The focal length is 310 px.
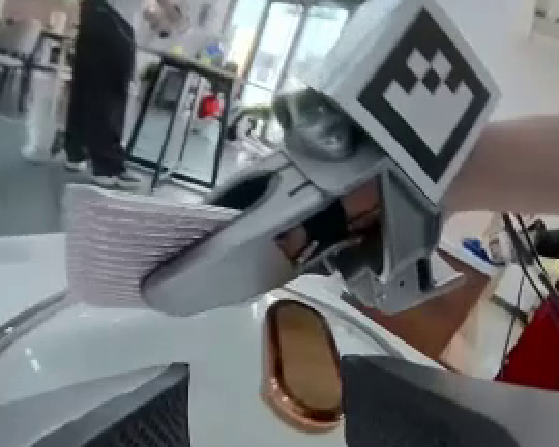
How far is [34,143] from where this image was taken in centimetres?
157.0

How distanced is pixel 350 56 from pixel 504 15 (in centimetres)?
382.7

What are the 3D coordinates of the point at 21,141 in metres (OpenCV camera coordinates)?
(-1.567, -0.480, 1.523)

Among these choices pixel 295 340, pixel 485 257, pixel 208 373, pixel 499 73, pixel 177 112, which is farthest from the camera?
pixel 499 73

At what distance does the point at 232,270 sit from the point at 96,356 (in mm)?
111

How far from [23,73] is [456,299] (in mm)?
3232

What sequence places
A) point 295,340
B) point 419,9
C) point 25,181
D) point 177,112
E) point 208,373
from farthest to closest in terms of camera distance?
point 177,112, point 25,181, point 208,373, point 295,340, point 419,9

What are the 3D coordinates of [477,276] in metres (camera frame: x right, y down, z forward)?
(0.596, 0.165, 0.860)

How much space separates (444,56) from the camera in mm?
110

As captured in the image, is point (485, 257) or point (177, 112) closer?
point (485, 257)

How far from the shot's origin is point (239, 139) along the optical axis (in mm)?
3712

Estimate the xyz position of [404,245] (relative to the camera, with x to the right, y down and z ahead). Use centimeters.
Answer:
(5.5, 1.0, 13.3)

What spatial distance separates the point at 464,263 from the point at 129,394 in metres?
0.996

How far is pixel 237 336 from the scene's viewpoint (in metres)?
0.235

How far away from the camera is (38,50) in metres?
1.932

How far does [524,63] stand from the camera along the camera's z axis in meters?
2.438

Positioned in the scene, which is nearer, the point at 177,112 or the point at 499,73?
the point at 177,112

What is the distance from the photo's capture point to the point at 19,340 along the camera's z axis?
14.2 cm

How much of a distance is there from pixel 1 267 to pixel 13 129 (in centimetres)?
222.5

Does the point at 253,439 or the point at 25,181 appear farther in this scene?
the point at 25,181

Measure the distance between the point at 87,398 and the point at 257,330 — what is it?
186 mm

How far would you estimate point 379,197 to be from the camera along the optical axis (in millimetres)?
124

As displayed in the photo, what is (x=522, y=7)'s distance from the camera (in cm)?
230.0
